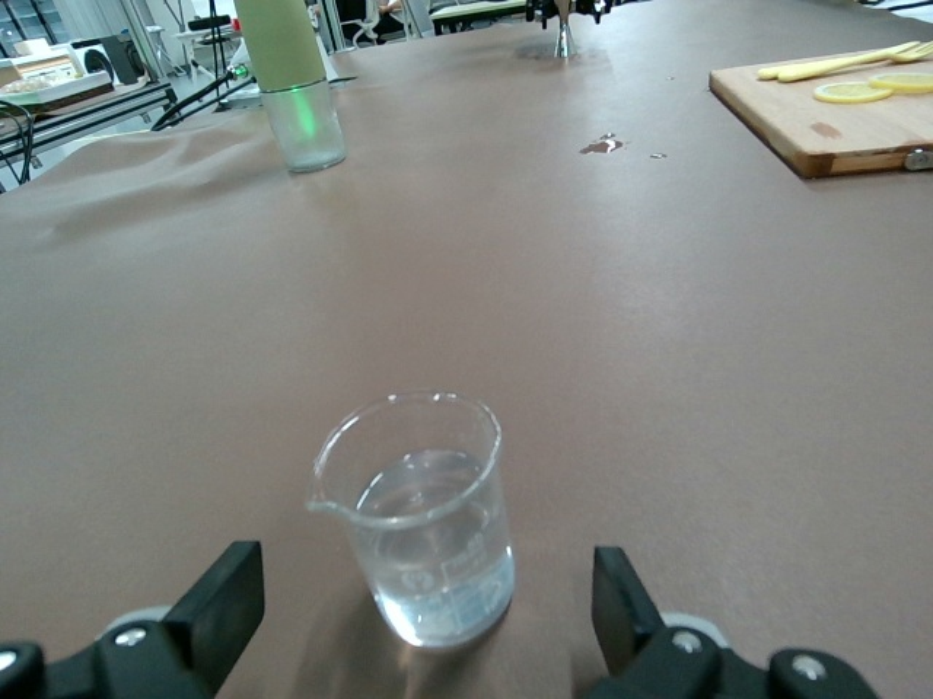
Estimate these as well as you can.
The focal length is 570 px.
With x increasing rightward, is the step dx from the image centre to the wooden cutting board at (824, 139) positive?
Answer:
Yes
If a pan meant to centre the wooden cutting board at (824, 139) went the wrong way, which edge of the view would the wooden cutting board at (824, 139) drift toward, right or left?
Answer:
Right
